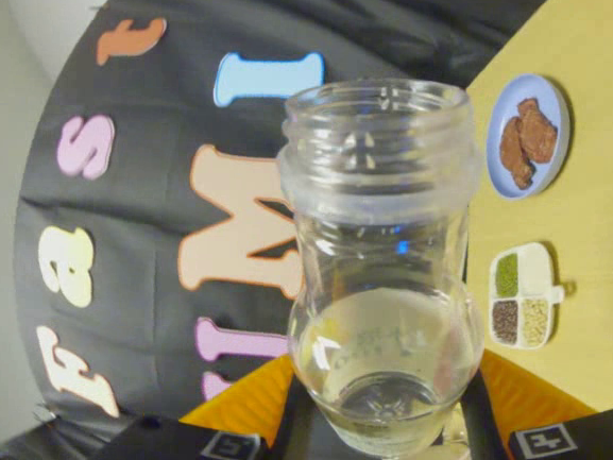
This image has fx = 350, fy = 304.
### How far apart, point to point, are the spot at column 215, row 276 and the spot at column 525, row 81? Give it in millimeters.
742 mm.

### How far apart, point to point, are the spot at column 202, row 121 and the spot at column 504, row 271? Give it in millimeters.
775 mm.

### How far apart, point to point, are the spot at column 456, row 0 and the spot at column 511, row 253? Give it in millimeters.
832 mm.

